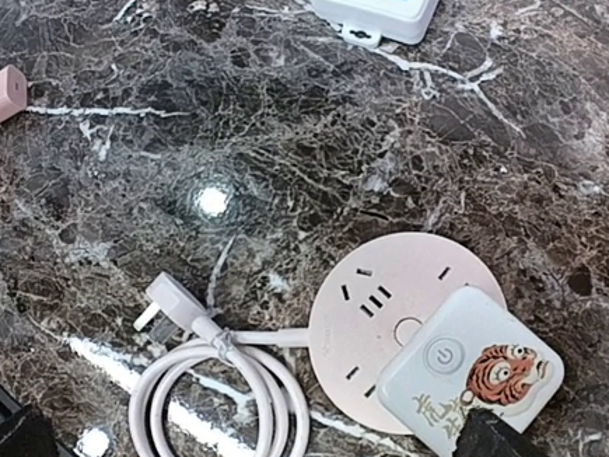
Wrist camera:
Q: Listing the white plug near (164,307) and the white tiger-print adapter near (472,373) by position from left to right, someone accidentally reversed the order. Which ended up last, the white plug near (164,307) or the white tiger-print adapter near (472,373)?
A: the white plug
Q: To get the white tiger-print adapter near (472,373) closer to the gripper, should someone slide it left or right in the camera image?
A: left
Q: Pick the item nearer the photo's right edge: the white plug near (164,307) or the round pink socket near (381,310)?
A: the round pink socket
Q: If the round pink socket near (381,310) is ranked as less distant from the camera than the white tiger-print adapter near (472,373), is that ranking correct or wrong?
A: wrong
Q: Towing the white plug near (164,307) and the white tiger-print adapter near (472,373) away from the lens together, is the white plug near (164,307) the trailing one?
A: no
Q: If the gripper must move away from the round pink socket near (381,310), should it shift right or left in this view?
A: left
